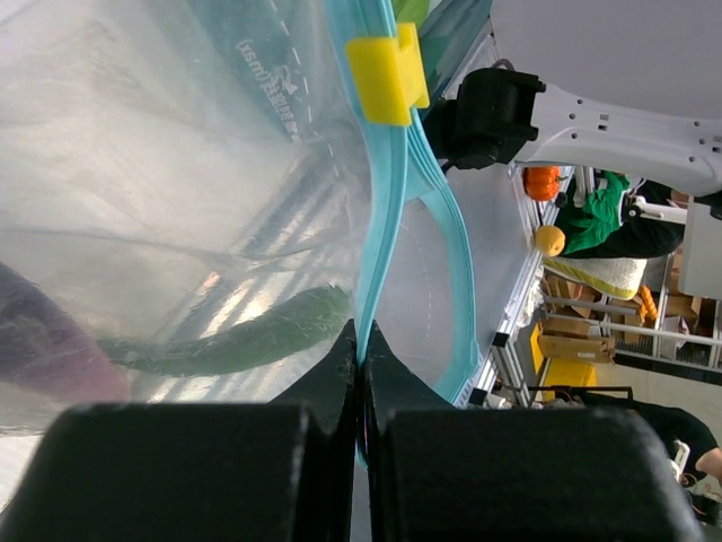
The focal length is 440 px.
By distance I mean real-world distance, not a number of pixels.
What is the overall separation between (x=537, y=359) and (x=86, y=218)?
4779 millimetres

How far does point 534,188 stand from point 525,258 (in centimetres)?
15.0

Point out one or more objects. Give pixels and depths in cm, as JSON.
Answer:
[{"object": "eggplant", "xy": [40, 339], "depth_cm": 24.9}, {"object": "pepper", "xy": [248, 339], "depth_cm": 36.8}]

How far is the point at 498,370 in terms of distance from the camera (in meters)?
0.87

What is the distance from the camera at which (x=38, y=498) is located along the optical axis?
30mm

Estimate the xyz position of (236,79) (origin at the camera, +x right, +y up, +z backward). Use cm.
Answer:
(-9.8, 14.9, -33.5)

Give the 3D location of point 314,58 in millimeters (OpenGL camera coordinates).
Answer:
(-45, 191, -387)

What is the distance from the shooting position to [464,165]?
462mm

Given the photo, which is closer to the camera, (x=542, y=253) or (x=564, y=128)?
(x=564, y=128)

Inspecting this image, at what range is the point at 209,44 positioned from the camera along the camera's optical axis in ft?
1.03

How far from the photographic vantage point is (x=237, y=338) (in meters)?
0.36

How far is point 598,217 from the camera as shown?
1337mm

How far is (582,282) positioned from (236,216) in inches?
69.38

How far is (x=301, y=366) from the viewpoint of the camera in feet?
1.34

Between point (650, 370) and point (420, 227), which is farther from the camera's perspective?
point (650, 370)

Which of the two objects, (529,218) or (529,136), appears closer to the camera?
(529,136)

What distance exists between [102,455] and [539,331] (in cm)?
486.2

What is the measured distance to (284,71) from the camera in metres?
0.37
